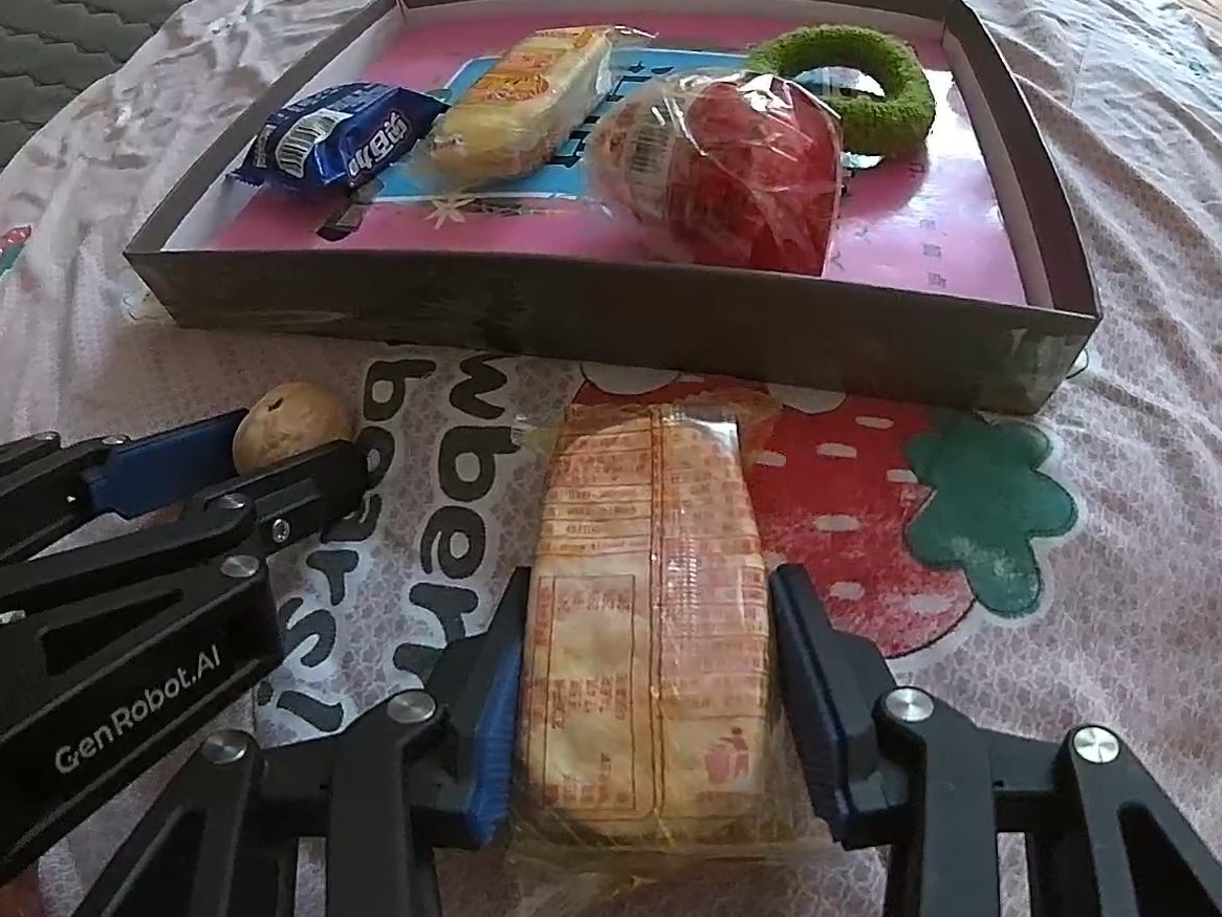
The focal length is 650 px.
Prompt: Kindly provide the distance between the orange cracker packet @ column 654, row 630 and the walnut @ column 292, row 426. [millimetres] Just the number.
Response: 105

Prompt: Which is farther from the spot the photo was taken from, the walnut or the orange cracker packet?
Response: walnut

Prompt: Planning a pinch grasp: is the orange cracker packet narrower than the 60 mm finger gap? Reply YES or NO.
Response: YES

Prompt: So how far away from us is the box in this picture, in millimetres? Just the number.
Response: 154

